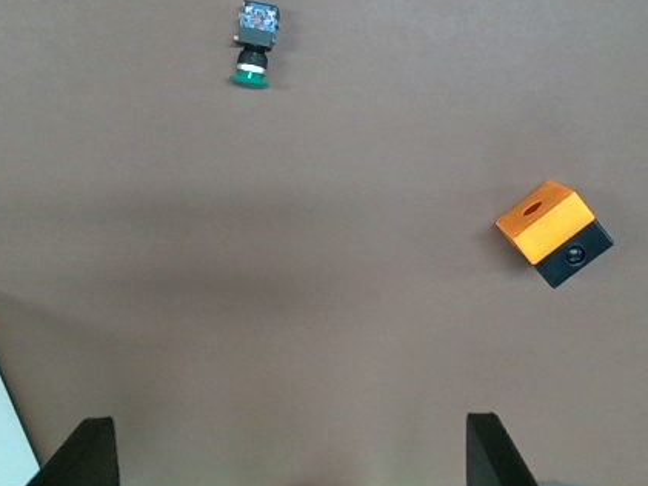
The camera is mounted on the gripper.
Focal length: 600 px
**Question:** What is the depth value of the orange-capped switch? Tell me briefly.
**Answer:** It's roughly 55.5 cm from the lens.

**Question:** Tell me which way, left or right, the TCP should go for the orange-capped switch. Tell me briefly.
**Answer:** Right for the orange-capped switch.

